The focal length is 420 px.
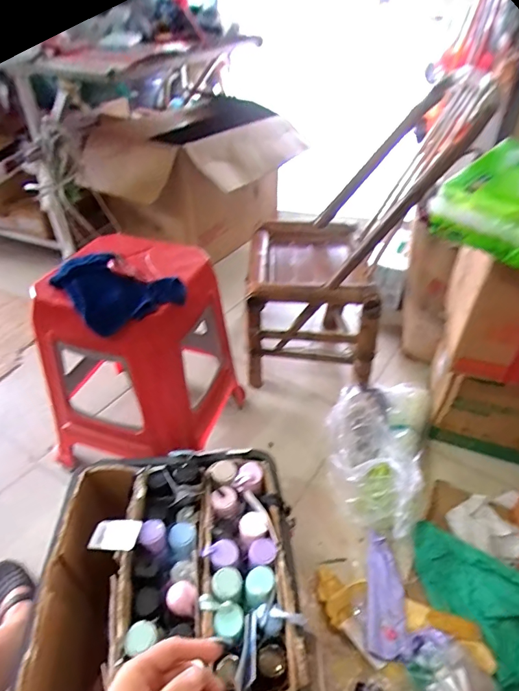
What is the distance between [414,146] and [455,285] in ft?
1.364

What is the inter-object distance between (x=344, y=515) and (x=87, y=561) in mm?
534

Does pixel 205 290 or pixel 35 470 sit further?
pixel 35 470

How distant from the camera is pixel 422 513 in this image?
97.9cm

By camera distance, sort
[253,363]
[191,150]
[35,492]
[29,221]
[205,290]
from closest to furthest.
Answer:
[205,290] < [35,492] < [253,363] < [191,150] < [29,221]

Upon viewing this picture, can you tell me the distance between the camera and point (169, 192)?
1417 mm

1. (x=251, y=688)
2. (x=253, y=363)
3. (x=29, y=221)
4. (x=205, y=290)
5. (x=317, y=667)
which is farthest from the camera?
(x=29, y=221)

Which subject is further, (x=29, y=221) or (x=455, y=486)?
(x=29, y=221)

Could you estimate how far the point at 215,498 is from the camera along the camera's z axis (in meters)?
0.682

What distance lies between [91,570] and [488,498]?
2.790 ft

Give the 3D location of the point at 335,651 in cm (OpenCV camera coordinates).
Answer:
(13.6, 54.7, 75.3)

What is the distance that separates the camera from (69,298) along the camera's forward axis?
740 millimetres

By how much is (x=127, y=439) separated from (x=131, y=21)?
129.7 centimetres

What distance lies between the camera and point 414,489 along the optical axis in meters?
0.826

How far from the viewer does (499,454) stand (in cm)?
108.7

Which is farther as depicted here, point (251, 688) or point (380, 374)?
point (380, 374)

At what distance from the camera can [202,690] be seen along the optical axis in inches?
14.23

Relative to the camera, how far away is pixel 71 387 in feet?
3.289

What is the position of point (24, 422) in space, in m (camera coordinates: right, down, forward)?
(-0.630, 0.206, 1.128)

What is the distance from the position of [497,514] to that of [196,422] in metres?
0.703

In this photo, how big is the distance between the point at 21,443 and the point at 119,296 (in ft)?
2.045

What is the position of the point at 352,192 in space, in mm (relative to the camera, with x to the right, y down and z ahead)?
(263, -434, 1190)

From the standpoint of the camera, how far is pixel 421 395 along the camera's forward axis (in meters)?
1.102
